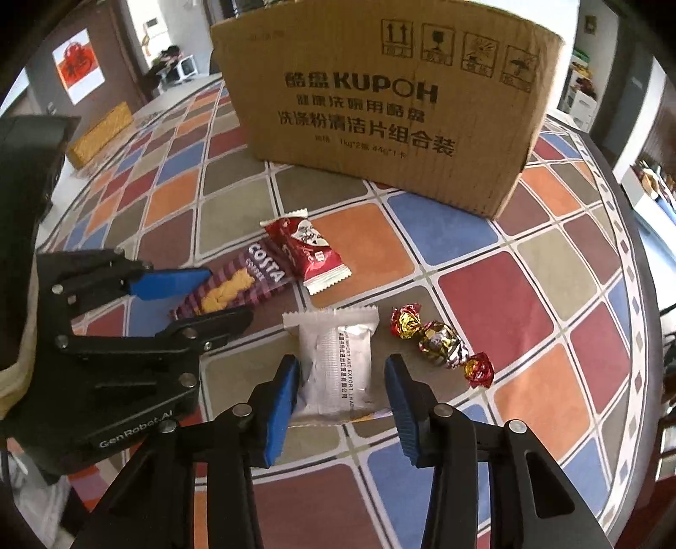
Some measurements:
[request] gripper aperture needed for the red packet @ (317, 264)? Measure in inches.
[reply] ~0.9 inches
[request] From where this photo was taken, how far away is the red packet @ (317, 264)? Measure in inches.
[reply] ~5.7 inches
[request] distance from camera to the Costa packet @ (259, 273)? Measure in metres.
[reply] ~0.154 metres
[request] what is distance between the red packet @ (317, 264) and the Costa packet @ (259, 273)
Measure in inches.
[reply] ~1.5 inches
